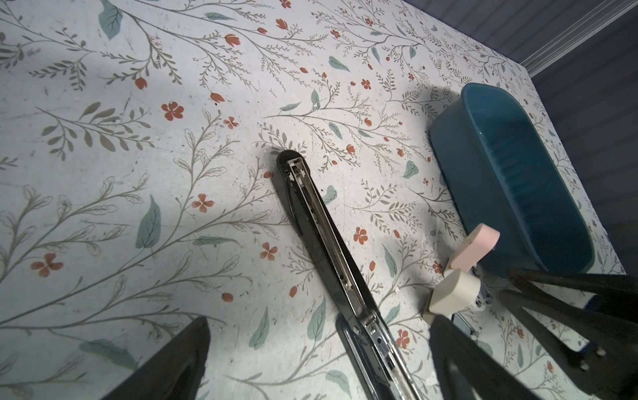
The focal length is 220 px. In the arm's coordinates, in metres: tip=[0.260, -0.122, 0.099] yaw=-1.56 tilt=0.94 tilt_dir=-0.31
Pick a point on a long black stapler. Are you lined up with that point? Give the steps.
Long black stapler: pixel (321, 222)
Spot straight below the gripper: (271, 319)
Gap right in the image ≈ 0.030 m
Gap up in the image ≈ 0.067 m
Image right, in the arm's axes = (cos(yaw), sin(yaw)) = (cos(-1.56), sin(-1.56)) = (0.011, -1.000)
Image up, in the arm's axes = (-sin(yaw), cos(yaw)) = (1.000, 0.011)
Move = gap right × image right + gap up × image up = 0.030 × (0.011, -1.000) + 0.067 × (1.000, 0.011) = (0.067, -0.029) m
New position = tip + move = (0.260, -0.122) + (0.067, -0.029) = (0.327, -0.151) m
Distance to move = √(0.067² + (-0.029)²) = 0.073 m
Lined up (within 0.02 m)? 0.073 ≥ 0.02, so no
